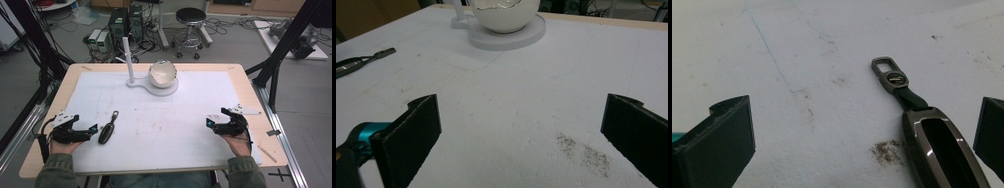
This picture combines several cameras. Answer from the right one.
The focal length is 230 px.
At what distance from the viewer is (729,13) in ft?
0.876

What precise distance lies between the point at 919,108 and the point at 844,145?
0.204 ft

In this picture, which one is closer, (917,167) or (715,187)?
(715,187)

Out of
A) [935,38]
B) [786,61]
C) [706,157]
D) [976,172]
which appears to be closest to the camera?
[706,157]

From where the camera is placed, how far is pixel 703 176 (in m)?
0.062

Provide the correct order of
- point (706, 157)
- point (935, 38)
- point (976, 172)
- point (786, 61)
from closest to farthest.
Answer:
point (706, 157)
point (976, 172)
point (786, 61)
point (935, 38)

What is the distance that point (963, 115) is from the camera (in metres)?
0.185

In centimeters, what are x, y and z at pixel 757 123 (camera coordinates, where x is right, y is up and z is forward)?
(-5.9, -2.1, 17.0)

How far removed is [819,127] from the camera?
0.561 feet

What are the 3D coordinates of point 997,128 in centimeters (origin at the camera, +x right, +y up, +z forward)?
(5.7, -1.3, 8.2)

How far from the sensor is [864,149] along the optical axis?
0.529ft

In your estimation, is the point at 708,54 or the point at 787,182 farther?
the point at 708,54

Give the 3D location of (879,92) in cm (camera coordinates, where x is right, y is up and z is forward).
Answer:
(3.6, 0.1, 19.7)

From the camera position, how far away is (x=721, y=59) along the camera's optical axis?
21.4cm

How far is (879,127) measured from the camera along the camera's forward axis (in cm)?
17.4

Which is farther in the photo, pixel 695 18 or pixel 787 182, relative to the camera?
pixel 695 18

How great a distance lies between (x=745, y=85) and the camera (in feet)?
0.636

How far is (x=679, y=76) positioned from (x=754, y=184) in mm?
123

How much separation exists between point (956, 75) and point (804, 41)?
152 millimetres

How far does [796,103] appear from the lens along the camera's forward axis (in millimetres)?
184

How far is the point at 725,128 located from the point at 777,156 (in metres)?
0.086

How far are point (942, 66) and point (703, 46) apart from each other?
0.767ft

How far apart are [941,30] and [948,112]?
0.125 meters
